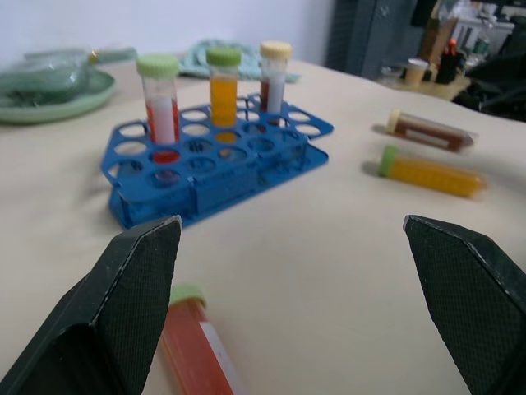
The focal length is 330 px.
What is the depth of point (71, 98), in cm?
46.9
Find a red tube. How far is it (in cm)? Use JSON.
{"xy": [194, 346], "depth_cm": 17.6}
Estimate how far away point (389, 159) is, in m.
0.357
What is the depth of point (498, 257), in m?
0.069
